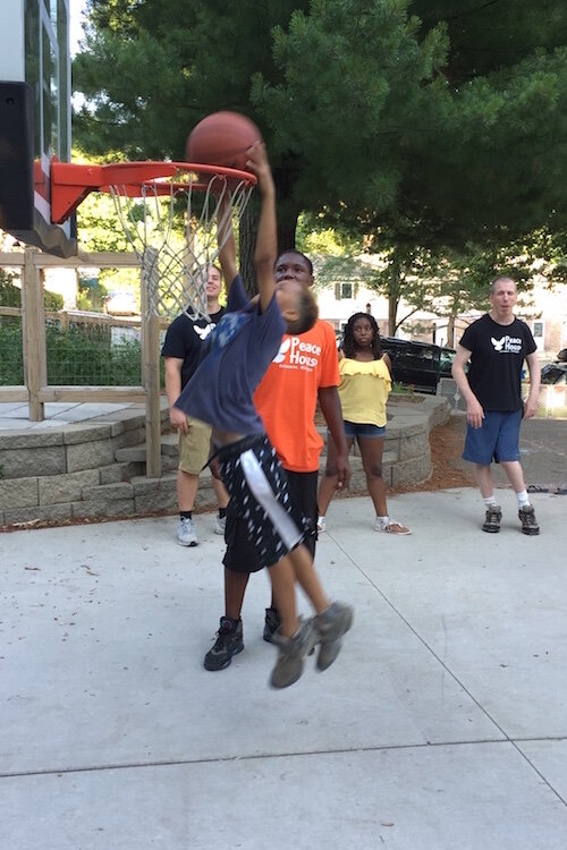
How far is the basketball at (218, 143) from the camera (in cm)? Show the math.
Edge pixels: (187, 140), (260, 140)
Physical span: about 29.4 cm
Apparent span = 260 - 187 = 73 px
Focal length: about 770 px
Distance from the camera = focal length * physical span / apparent span = 770 * 29.4 / 73 = 310.1 cm
